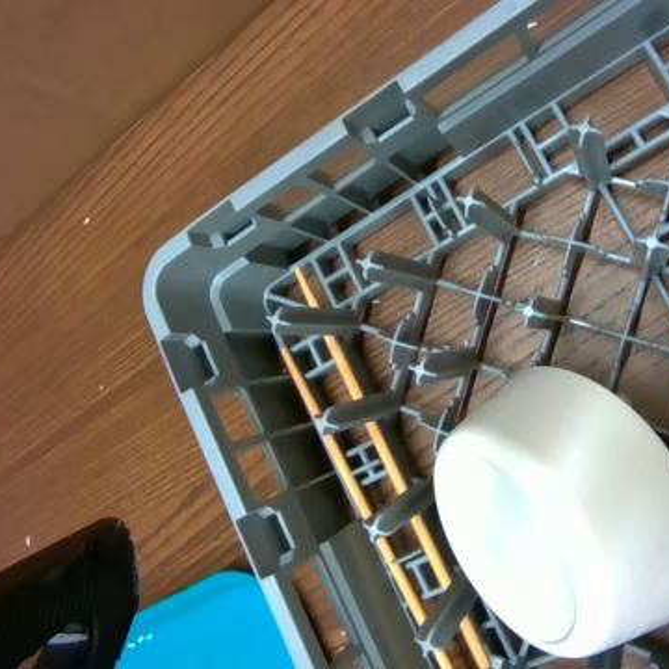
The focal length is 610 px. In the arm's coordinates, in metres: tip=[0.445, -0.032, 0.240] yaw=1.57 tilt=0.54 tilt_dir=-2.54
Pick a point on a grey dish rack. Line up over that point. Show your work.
Grey dish rack: at (476, 108)
Going straight down, the gripper lands at: (539, 431)
Error right in the image ≈ -0.037 m
Error up in the image ≈ 0.142 m
Image right, in the arm's axes = (cos(yaw), sin(yaw)) = (cos(1.57), sin(1.57)) = (0.001, 1.000)
Image up, in the arm's axes = (-sin(yaw), cos(yaw)) = (-1.000, 0.001)
Move = error right × image right + error up × image up = -0.037 × (0.001, 1.000) + 0.142 × (-1.000, 0.001) = (-0.142, -0.037) m
New position = tip + move = (0.445, -0.032) + (-0.142, -0.037) = (0.303, -0.069) m
Distance to move = √((-0.142)² + (-0.037)²) = 0.147 m
Already lined up (within 0.02 m)? 0.147 ≥ 0.02, so no
